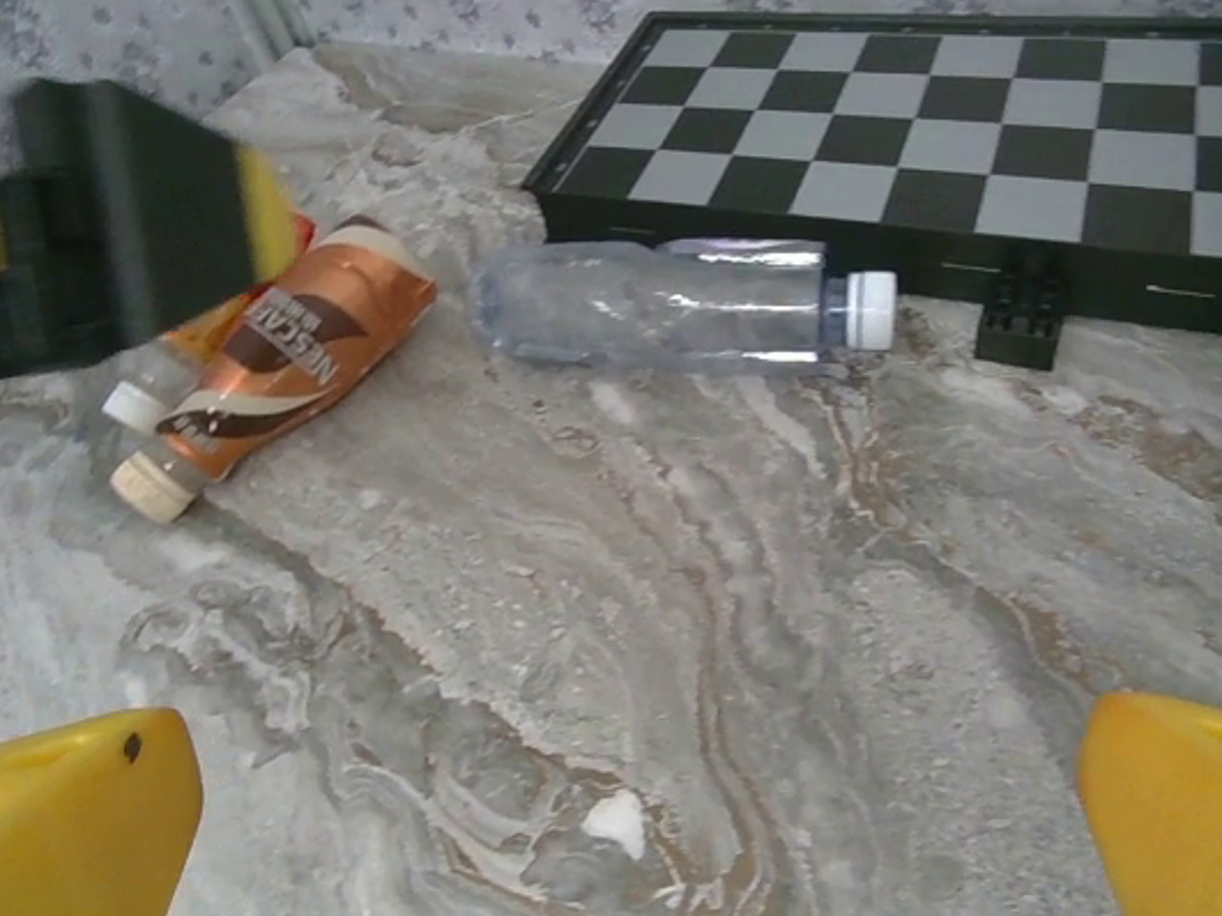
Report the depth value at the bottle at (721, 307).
36.4 cm
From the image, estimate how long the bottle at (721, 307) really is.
17.9 cm
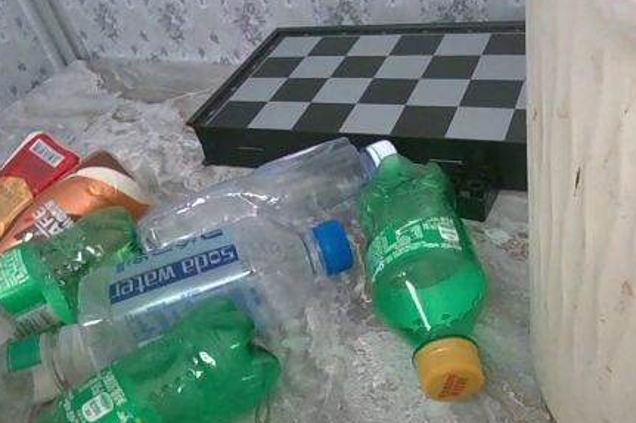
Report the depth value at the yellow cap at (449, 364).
26.4 cm
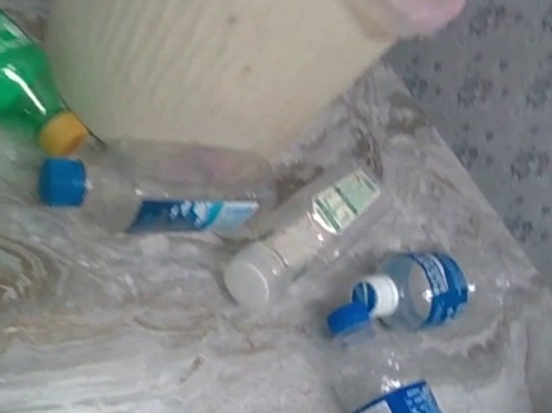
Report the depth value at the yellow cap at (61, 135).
38.3 cm
